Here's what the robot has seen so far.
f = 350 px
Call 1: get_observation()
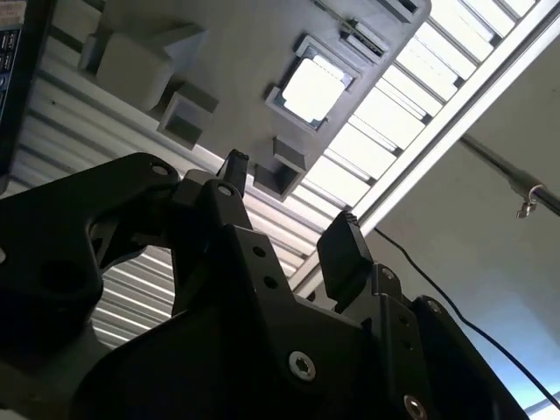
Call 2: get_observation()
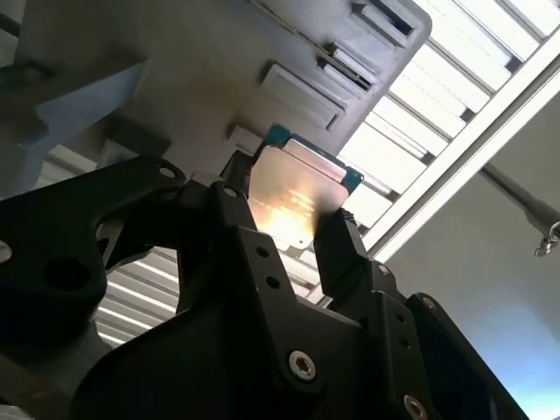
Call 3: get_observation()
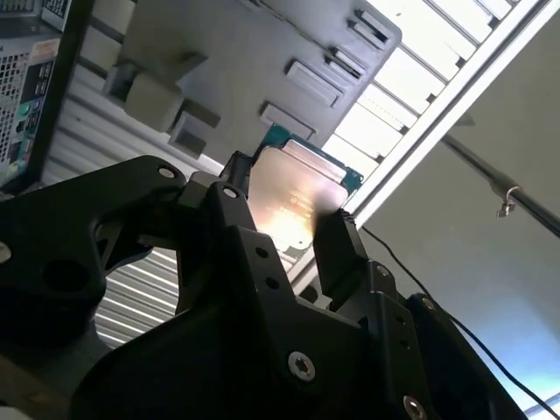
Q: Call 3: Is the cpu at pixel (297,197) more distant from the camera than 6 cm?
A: yes
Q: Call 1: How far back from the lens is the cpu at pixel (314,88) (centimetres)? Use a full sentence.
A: The distance from the camera to the cpu at pixel (314,88) comes out to 28.9 cm.
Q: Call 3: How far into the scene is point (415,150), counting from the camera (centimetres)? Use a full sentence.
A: In camera coordinates, point (415,150) has a depth of 38.0 cm.
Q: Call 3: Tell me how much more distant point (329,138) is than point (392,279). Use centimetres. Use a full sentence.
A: Measured from the camera, point (329,138) sits behind point (392,279) by 25.9 cm.
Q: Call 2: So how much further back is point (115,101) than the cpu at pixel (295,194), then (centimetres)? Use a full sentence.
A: The range offset of point (115,101) beyond the cpu at pixel (295,194) is 6.6 cm.
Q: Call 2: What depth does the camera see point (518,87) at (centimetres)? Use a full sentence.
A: Along the camera's viewing axis, point (518,87) is 23.9 cm out.
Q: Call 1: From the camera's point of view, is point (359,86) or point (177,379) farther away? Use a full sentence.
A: Between point (177,379) and point (359,86), the greater distance from the camera belongs to point (359,86).
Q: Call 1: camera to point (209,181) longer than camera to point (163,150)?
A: no
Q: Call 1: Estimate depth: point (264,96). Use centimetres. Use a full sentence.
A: The distance from the camera to point (264,96) is 30.7 cm.
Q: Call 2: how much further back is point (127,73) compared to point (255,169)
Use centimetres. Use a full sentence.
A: Relative to point (255,169), point (127,73) is further back by 6.2 cm.
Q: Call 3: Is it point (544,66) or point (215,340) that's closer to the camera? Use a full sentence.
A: Comparing how far point (544,66) and point (215,340) are from the camera, the nearer is point (215,340).
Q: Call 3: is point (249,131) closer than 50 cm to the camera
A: yes
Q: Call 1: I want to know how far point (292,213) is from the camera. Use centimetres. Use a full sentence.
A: The z-distance from the camera to point (292,213) is 38.0 cm.
